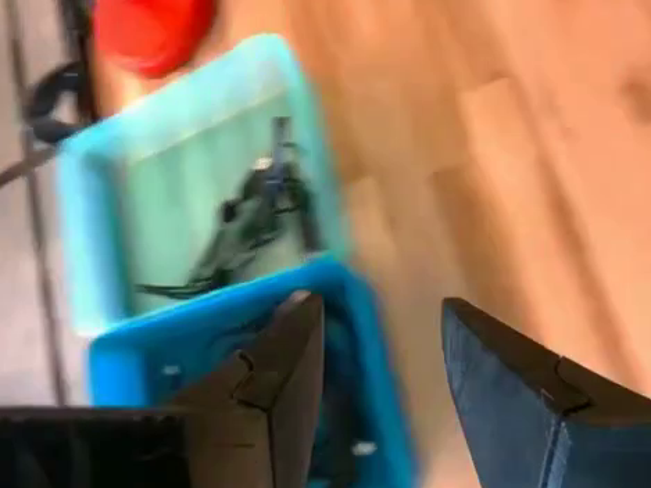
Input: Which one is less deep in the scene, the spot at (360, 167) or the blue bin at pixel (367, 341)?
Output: the blue bin at pixel (367, 341)
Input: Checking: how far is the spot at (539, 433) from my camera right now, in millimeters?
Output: 62 millimeters
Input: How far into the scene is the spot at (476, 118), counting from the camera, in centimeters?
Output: 34.1 centimeters
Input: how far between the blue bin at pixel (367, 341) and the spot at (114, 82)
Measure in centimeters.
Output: 42.9 centimeters
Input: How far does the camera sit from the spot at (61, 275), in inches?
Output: 75.1 inches
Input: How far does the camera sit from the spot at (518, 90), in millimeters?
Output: 330 millimeters
